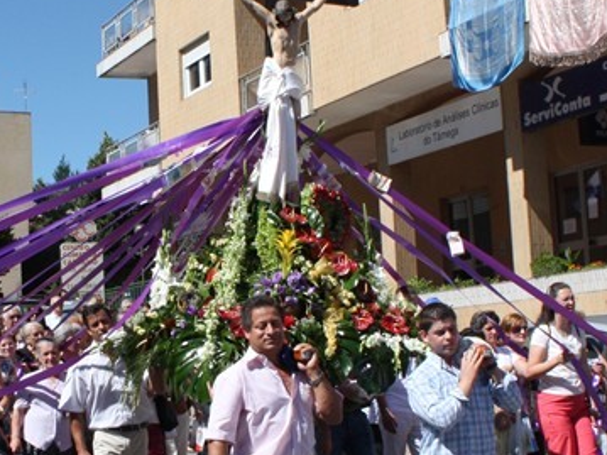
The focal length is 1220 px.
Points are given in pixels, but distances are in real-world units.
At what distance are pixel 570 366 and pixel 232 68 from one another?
54.5 feet

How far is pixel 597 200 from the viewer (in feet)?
67.5

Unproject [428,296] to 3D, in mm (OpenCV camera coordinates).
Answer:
(2168, 1211, 21619)

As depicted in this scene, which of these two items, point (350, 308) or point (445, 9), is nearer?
point (350, 308)

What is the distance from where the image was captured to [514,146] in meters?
20.1

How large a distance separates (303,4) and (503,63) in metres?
9.74

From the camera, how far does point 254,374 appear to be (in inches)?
249

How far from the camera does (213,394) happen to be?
630 centimetres

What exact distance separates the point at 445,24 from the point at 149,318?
41.6 feet

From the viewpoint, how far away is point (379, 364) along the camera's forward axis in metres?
7.28

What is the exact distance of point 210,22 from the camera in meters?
26.6

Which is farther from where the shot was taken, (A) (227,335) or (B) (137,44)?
(B) (137,44)

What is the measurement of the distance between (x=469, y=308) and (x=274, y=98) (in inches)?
550

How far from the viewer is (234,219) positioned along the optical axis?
7.65 metres

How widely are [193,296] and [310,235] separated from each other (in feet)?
2.74

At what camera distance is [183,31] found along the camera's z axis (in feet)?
91.8

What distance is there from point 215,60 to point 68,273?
18.7 metres

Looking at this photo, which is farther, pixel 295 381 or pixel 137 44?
pixel 137 44

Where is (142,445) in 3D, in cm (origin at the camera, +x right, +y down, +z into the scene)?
(-118, 160, 892)

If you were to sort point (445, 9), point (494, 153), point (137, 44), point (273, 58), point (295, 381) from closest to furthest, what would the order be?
1. point (295, 381)
2. point (273, 58)
3. point (445, 9)
4. point (494, 153)
5. point (137, 44)

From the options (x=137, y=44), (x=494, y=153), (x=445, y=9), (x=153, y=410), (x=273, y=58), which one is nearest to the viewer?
(x=273, y=58)

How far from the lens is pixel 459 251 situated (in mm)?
7500

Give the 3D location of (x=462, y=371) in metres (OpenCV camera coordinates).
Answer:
(0.86, 0.78, 6.73)
